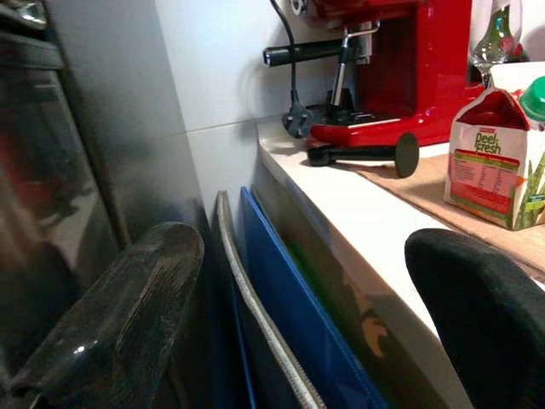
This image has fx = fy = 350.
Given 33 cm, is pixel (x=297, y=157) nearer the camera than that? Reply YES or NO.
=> NO.
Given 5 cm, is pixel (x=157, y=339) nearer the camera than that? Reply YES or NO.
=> NO.
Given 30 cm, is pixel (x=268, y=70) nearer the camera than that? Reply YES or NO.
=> NO.
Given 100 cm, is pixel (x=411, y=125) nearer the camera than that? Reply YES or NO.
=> YES.
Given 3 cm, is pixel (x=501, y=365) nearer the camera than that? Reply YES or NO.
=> NO.
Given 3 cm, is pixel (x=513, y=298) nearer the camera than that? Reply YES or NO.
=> NO.
